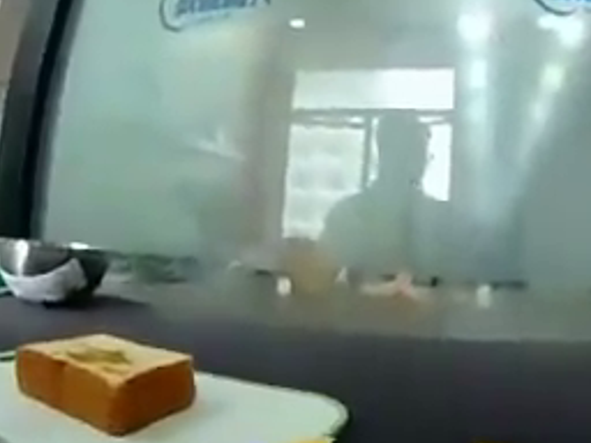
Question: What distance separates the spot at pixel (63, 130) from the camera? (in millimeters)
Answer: Roughly 952 mm from the viewpoint.

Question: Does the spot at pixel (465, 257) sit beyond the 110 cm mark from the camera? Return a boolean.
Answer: false

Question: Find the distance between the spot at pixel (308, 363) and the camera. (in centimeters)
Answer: Close to 44.4 cm.

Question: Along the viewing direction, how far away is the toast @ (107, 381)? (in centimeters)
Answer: I'd say 24.9 cm.

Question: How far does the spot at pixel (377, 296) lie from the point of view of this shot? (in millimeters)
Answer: About 691 mm.

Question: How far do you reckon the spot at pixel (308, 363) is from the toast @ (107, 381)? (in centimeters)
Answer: Best guess: 23.2 cm.

